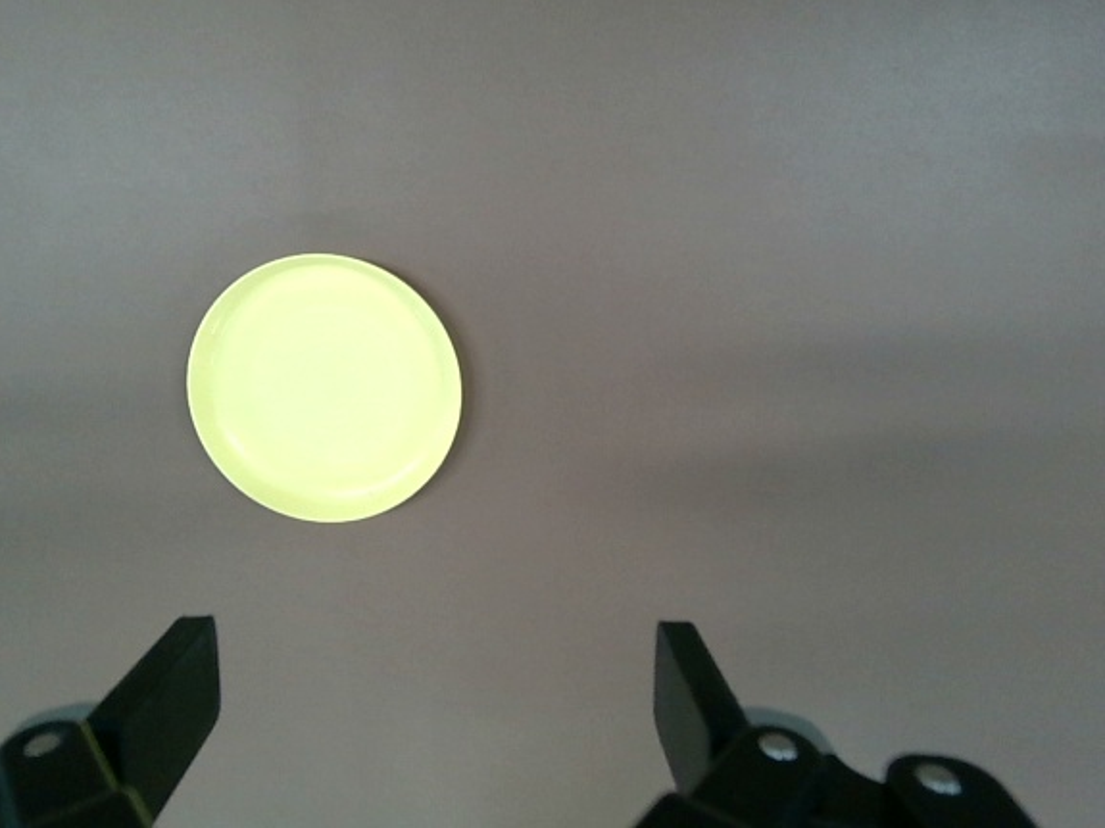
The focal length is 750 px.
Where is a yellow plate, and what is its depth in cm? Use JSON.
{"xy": [321, 367], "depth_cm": 51.3}
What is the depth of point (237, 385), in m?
0.51
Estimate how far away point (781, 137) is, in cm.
48.1
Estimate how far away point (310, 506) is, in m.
0.53
